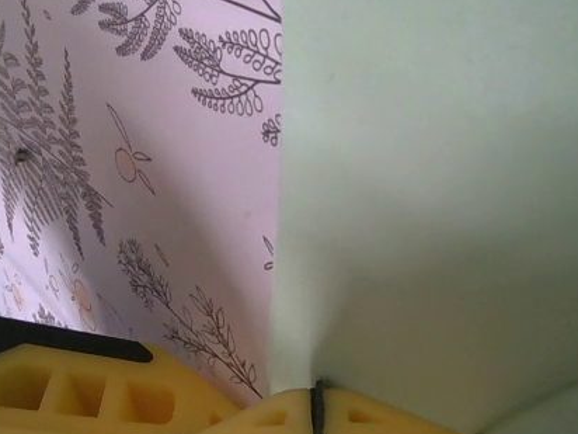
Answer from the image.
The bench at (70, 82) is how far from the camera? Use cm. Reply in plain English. That's 13.0 cm.
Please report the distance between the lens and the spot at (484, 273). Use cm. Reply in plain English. Looks like 6.4 cm.
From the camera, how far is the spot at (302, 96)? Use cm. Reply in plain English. Around 7.5 cm.
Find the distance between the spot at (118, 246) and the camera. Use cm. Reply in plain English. About 14.0 cm.
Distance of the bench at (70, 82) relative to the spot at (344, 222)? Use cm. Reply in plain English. My estimate is 8.5 cm.
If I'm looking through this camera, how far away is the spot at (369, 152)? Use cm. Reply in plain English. The spot at (369, 152) sits about 7.0 cm away.
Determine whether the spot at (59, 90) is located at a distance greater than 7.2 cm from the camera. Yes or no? Yes
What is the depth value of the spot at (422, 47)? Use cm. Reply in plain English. 6.0 cm or so.
